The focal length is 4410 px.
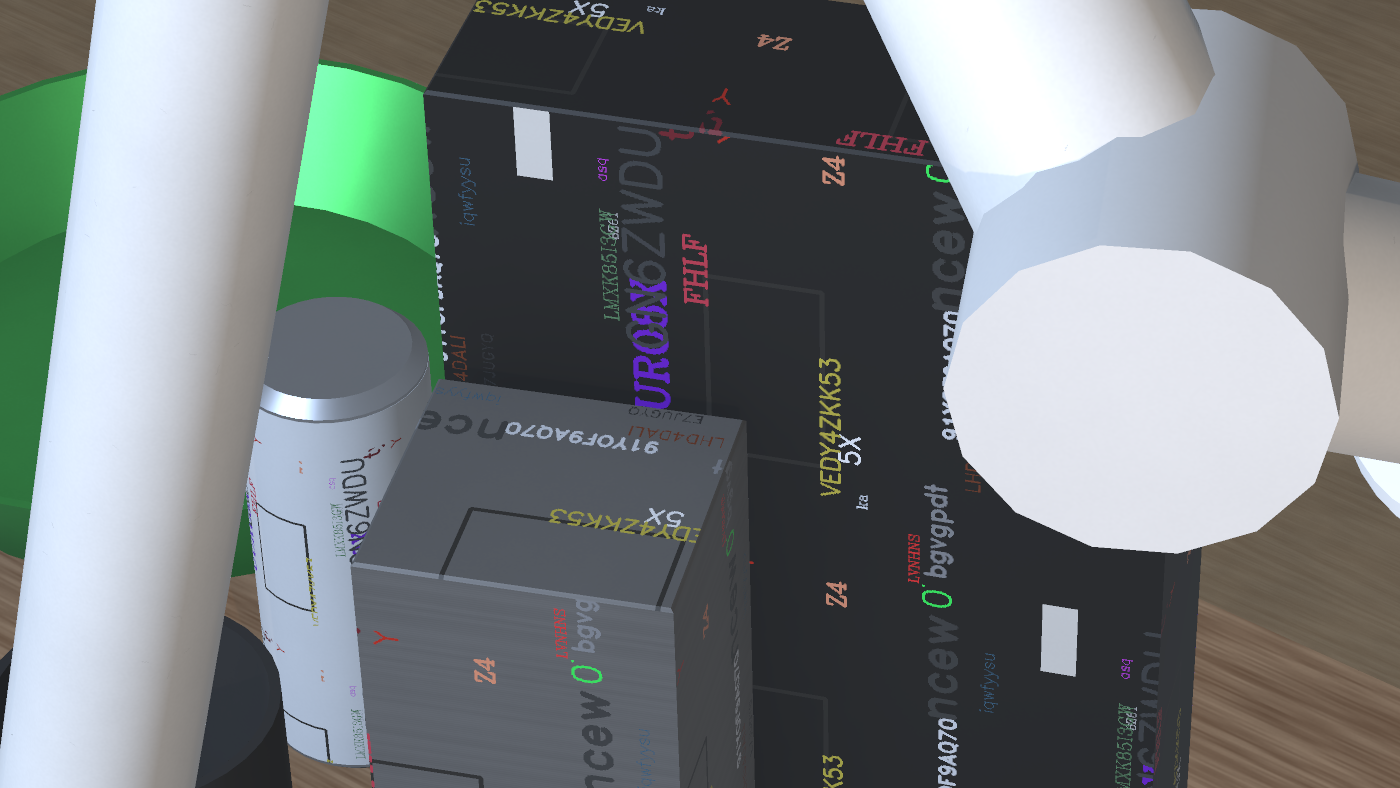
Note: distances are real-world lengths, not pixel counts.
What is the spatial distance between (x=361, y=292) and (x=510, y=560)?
423 mm

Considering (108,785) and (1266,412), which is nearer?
(1266,412)

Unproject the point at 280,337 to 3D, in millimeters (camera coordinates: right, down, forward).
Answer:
(-113, -15, 1191)

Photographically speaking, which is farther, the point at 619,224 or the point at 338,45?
the point at 338,45

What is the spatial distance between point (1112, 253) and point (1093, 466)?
4.0 centimetres

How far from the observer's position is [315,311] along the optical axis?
3.936 feet

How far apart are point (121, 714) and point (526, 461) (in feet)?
0.426

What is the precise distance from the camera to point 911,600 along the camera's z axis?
108.2 cm

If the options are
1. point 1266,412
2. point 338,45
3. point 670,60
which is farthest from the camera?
point 338,45

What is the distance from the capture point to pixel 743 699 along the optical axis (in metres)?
1.092

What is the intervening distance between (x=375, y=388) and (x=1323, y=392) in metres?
0.562

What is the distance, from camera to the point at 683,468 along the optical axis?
103.5 cm

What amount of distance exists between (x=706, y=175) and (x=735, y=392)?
63mm

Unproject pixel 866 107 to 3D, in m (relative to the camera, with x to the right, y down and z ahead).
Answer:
(0.038, -0.066, 1.017)

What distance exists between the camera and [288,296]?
1.421m

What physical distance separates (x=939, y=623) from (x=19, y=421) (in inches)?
15.72

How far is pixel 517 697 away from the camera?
1.024 meters

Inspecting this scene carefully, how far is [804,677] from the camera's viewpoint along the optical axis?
3.636 ft

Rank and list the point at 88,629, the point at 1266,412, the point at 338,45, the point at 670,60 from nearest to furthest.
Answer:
the point at 1266,412 → the point at 88,629 → the point at 670,60 → the point at 338,45

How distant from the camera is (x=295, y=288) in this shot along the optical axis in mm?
1424

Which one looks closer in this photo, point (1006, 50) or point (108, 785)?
point (1006, 50)

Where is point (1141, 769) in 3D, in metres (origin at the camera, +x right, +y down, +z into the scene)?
(0.110, 0.093, 1.096)

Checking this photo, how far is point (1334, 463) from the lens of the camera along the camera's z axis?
100.05 inches
